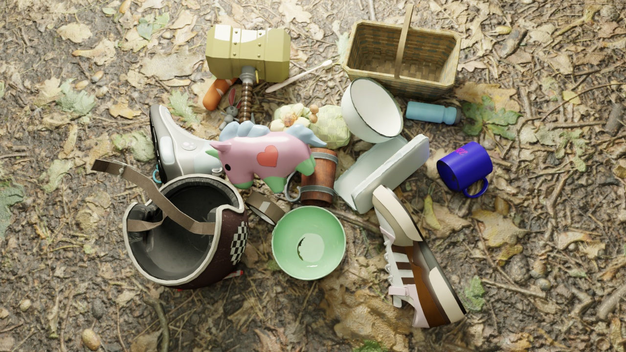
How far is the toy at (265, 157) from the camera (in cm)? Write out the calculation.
Edge pixels: (208, 154), (314, 160)
Real span ~ 21.6 cm
Span in the image = sqrt((314 - 208)**2 + (160 - 154)**2) = 106 px
Focal length ~ 450 px
Distance from the camera = focal length * real span / span in the image = 450 * 21.6 / 106 = 91.7 cm
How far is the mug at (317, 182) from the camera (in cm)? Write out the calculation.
Edge pixels: (312, 148), (312, 205)
Real span ~ 12.5 cm
Span in the image = 205 - 148 = 57 px
Distance from the camera = focal length * real span / span in the image = 450 * 12.5 / 57 = 98.7 cm
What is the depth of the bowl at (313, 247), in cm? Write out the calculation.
Edge pixels: (271, 242), (346, 242)
Real span ~ 15.4 cm
Span in the image = 346 - 271 = 75 px
Distance from the camera = focal length * real span / span in the image = 450 * 15.4 / 75 = 92.4 cm
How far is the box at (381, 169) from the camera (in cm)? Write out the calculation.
Edge pixels: (344, 201), (423, 134)
Real span ~ 22.0 cm
Span in the image = sqrt((423 - 344)**2 + (201 - 134)**2) = 104 px
Distance from the camera = focal length * real span / span in the image = 450 * 22.0 / 104 = 95.2 cm
